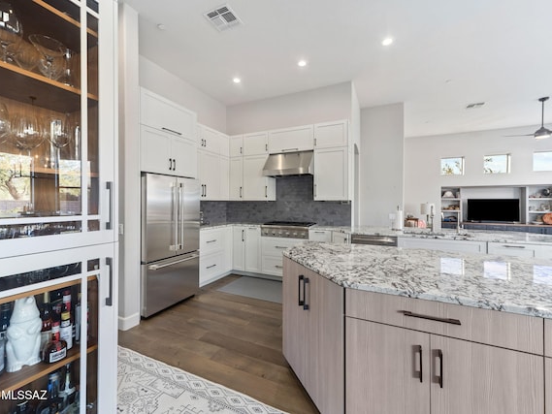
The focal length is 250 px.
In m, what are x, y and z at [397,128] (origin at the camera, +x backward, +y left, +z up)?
(-4.94, -2.41, 1.57)

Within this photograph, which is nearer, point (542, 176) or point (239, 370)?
point (239, 370)

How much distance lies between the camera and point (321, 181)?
158 inches

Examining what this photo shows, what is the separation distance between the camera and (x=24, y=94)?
3.97 ft

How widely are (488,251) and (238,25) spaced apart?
3779 mm

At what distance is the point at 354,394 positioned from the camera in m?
1.22

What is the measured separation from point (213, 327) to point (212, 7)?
127 inches

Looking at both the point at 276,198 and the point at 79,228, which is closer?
the point at 79,228

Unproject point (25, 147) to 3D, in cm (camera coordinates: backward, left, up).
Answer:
(-121, 124, 29)

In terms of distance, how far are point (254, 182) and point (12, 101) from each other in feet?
10.9

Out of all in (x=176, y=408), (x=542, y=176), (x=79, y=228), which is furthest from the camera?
(x=542, y=176)

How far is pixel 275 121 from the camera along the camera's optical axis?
15.2 ft

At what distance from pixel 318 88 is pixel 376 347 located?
4130mm

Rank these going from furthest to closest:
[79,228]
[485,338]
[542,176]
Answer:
1. [542,176]
2. [79,228]
3. [485,338]

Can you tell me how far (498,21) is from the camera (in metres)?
2.69

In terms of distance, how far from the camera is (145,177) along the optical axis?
263 cm

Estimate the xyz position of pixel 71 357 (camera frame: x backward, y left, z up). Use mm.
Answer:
(-1191, 1002, -735)

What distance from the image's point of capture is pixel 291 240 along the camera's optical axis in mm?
3983

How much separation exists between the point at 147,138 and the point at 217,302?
7.05ft

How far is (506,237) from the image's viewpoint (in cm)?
294

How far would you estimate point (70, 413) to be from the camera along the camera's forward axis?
1.22 metres

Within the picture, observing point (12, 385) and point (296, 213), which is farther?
point (296, 213)

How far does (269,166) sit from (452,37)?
288 centimetres
